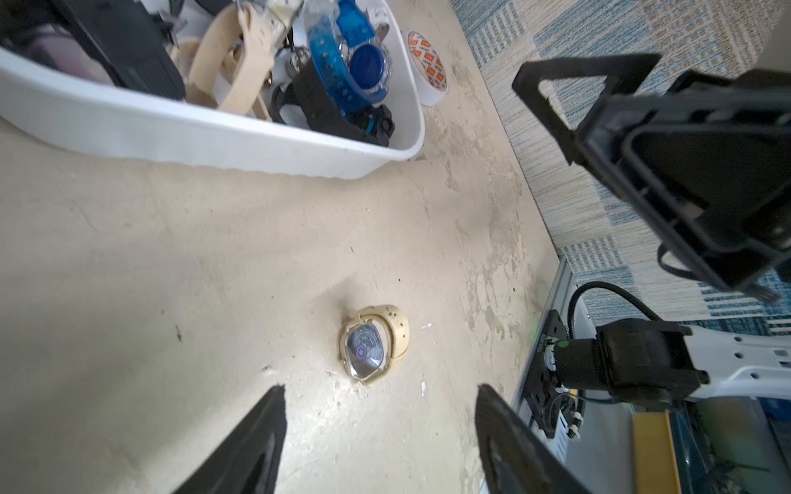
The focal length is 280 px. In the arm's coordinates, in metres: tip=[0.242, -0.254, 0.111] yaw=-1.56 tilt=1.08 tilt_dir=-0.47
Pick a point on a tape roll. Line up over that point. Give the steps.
Tape roll: pixel (429, 64)
Spot straight below the gripper: (278, 388)
Offset right in the image ≈ 0.153 m
Offset up in the image ≈ 0.382 m
Image right, in the arm's axes = (cos(yaw), sin(yaw)) = (cos(-1.56), sin(-1.56)) = (0.011, -1.000)
Image up, in the arm's axes = (-sin(yaw), cos(yaw)) = (1.000, 0.011)
Move = offset right · image right + offset up · image up = 0.153 · (0.011, -1.000) + 0.382 · (1.000, 0.011) = (0.384, -0.149) m
Goal = tip + move = (0.242, -0.254) + (0.384, -0.149) = (0.626, -0.403) m
Distance to move = √(0.384² + (-0.149)²) = 0.412 m
Lined up already (within 0.02 m)? 0.412 ≥ 0.02, so no
